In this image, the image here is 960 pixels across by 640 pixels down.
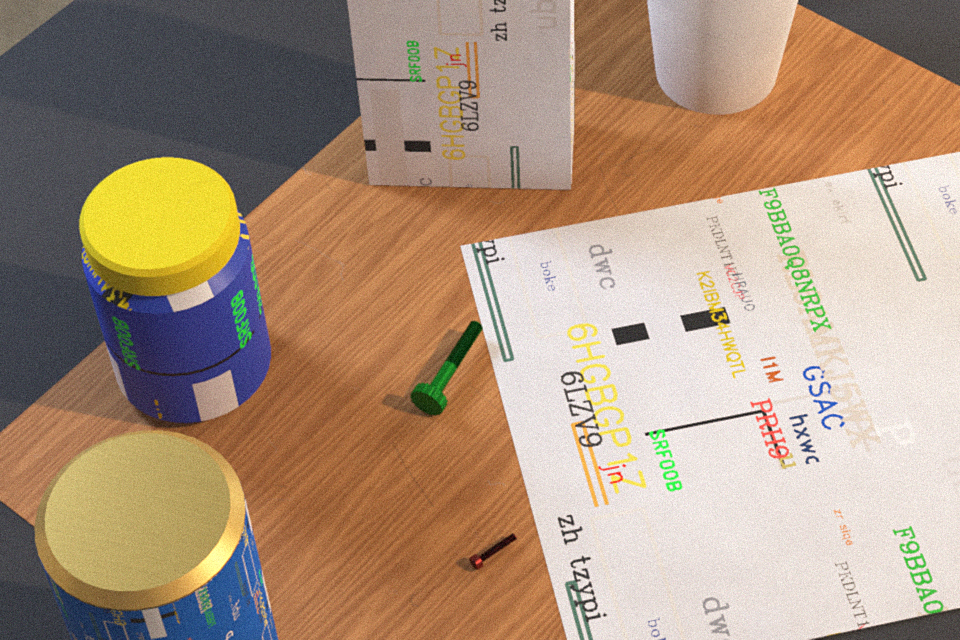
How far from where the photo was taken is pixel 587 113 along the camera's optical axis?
35.66 inches

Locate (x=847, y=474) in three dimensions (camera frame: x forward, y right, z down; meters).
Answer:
(0.786, 0.140, 0.059)

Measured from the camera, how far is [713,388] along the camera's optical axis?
0.81m

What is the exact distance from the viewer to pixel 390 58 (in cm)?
82.2

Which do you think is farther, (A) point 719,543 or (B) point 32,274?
(B) point 32,274

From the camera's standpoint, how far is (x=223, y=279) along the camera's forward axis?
756mm

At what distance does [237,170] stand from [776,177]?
232 mm

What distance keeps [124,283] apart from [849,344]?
0.29 metres

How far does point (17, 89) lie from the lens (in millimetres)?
929

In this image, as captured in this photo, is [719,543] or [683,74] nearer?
[719,543]

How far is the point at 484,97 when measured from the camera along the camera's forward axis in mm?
837

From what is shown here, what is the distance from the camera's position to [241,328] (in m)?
0.78

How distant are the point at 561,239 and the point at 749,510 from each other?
151 mm

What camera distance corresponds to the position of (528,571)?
76.6 cm

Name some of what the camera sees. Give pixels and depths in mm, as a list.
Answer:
- bolt (491,551): 767 mm

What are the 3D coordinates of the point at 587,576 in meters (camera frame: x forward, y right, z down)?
(0.763, 0.040, 0.095)

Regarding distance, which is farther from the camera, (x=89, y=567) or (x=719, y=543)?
(x=719, y=543)

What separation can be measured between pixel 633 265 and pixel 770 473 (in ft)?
0.37
